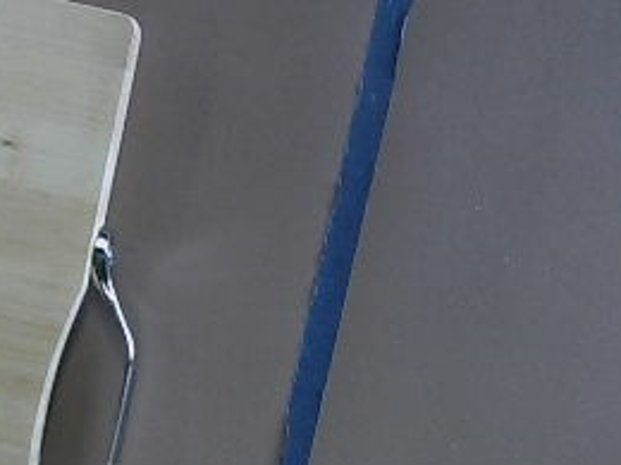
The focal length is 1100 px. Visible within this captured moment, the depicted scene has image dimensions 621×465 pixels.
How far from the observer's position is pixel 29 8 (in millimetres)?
318

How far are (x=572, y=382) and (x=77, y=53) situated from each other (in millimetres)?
179

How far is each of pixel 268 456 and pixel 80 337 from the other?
0.225 feet

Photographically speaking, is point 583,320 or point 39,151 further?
point 583,320

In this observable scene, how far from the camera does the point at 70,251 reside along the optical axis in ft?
1.053

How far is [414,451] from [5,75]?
0.168 metres

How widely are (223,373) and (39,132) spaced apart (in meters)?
0.092

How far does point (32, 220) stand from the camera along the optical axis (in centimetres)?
32.0

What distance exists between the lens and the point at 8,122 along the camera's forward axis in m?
0.318

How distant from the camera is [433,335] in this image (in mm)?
341

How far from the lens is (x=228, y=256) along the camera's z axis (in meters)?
0.336

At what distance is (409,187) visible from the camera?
13.31 inches

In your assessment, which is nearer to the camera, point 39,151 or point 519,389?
point 39,151

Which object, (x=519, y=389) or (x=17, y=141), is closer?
(x=17, y=141)

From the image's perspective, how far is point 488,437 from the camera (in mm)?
343

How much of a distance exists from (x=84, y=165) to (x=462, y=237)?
0.379 ft

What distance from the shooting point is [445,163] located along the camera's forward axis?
0.338m

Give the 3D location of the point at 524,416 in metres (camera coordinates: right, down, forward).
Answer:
(0.065, 0.057, 0.344)

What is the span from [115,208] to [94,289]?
0.026m

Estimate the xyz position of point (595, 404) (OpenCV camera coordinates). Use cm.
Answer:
(8.7, 5.3, 34.5)

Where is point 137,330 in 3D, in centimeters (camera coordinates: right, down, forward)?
(-5.3, 3.0, 33.5)
